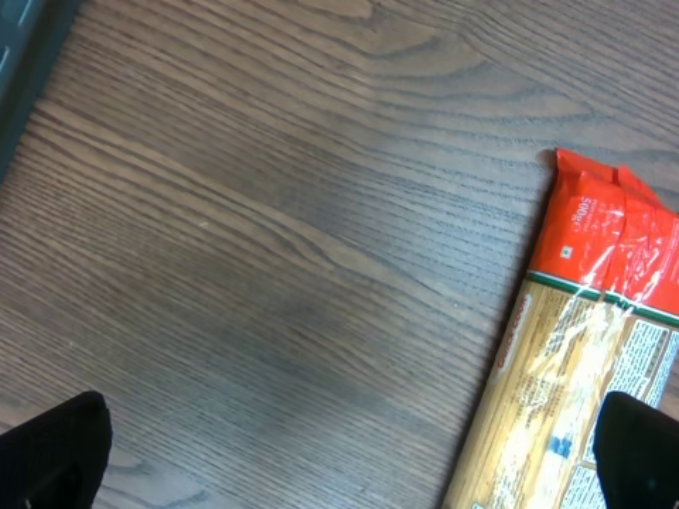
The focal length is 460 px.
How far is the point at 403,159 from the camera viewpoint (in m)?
0.25

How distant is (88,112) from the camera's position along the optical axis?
0.26m

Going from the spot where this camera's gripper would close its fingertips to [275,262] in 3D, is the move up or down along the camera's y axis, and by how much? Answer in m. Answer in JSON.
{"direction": "up", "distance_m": 0.030}

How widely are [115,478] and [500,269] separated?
249 mm

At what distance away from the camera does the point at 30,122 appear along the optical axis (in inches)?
10.07

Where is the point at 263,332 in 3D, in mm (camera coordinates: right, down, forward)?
(-42, 44, 257)

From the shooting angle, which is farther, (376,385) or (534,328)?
(376,385)

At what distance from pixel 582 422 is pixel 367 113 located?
0.630 ft

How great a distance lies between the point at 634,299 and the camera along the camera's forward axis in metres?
0.22

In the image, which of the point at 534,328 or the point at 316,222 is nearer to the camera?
the point at 534,328

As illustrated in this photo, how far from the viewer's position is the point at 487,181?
0.25 m

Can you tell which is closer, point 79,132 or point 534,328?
point 534,328

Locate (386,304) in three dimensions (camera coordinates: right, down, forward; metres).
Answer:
(0.026, 0.028, 0.255)

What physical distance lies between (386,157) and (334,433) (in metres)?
0.16

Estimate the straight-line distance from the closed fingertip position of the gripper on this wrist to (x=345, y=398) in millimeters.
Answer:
169

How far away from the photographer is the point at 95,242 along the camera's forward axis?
10.14 inches

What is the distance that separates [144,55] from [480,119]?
0.615 feet

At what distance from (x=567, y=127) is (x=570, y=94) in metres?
0.02

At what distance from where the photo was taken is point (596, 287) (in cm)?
22.0

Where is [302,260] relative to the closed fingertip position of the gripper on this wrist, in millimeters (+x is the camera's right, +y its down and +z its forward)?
(-21, -31, 160)

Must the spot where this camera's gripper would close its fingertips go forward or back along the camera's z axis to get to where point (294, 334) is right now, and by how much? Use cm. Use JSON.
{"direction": "forward", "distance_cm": 16.2}

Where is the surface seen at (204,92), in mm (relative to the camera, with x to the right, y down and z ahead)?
(-74, -89, 253)

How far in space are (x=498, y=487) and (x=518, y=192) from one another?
6.05 inches

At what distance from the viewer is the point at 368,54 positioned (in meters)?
0.25

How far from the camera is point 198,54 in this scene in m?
0.25
